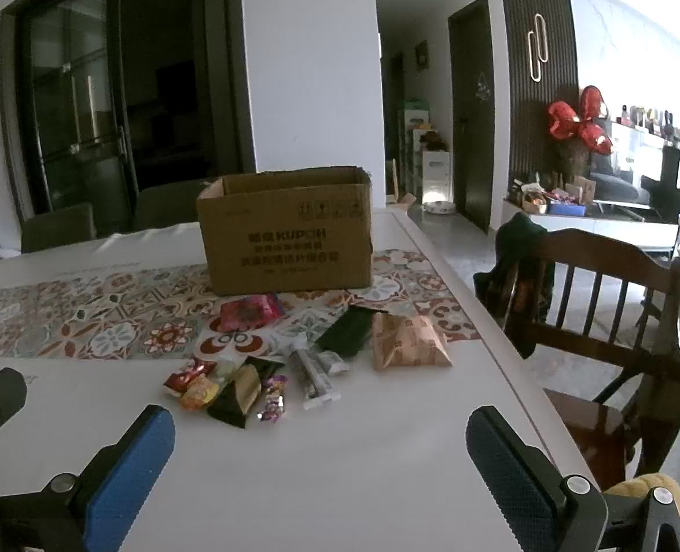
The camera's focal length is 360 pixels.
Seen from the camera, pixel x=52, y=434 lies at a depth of 24.6 cm.
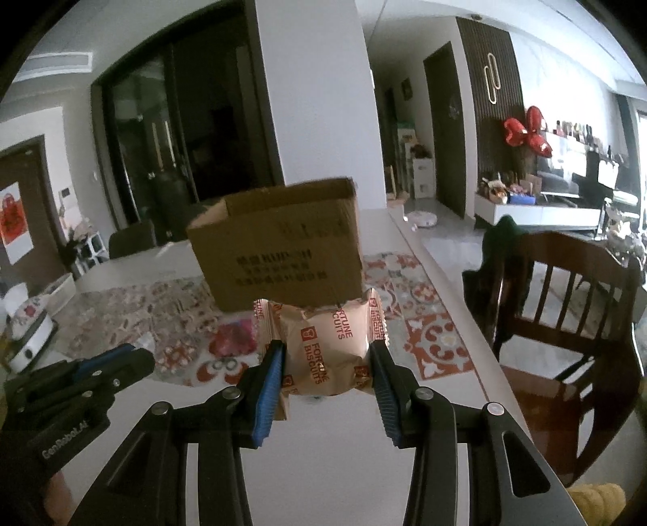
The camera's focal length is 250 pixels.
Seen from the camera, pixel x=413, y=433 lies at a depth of 6.1 cm.
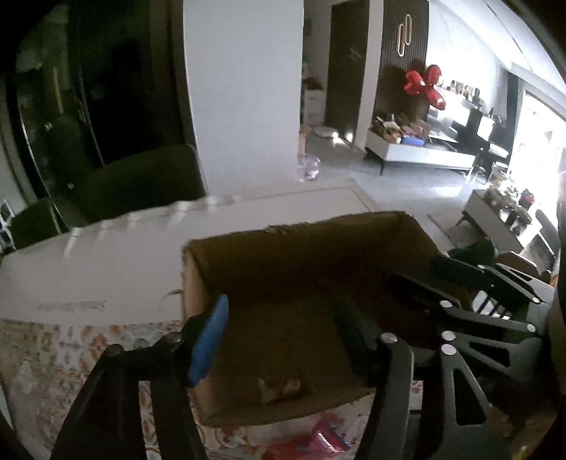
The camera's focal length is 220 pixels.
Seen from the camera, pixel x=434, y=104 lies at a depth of 149.9 cm.
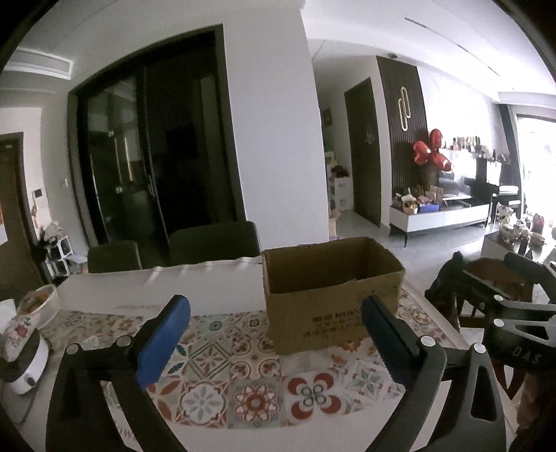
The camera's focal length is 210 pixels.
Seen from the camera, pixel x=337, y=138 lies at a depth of 367.1 cm.
